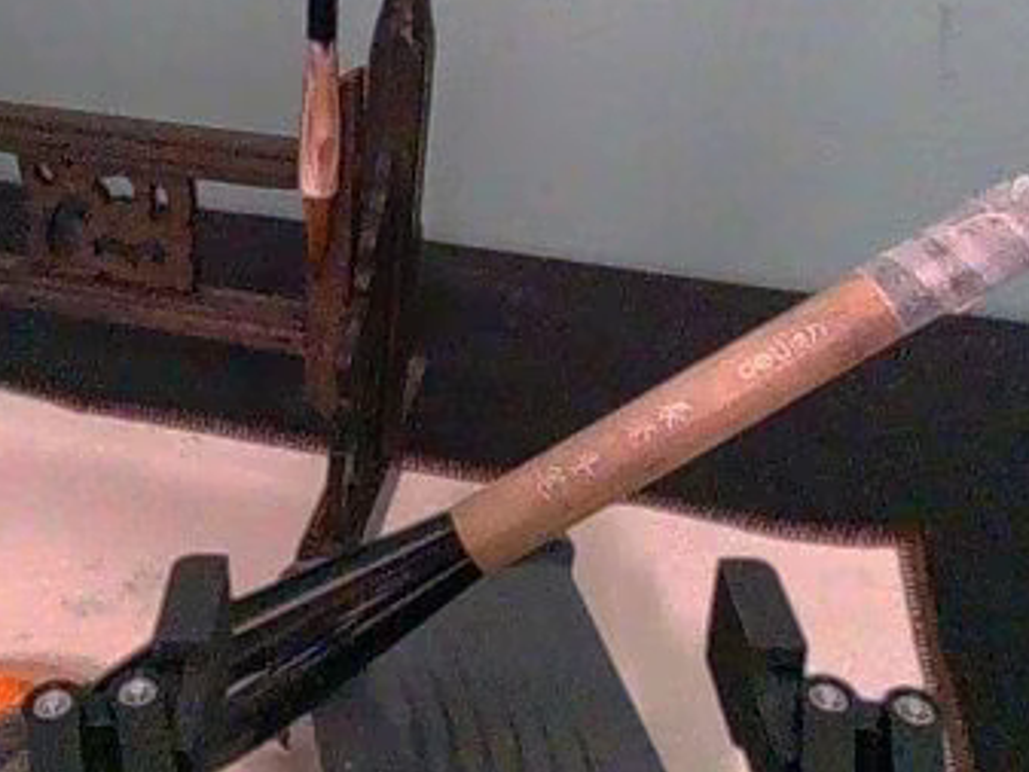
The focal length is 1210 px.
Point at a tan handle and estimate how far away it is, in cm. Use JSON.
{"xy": [822, 337], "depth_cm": 19.8}
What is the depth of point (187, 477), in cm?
34.7
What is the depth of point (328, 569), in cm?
20.5
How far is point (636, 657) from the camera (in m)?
0.29
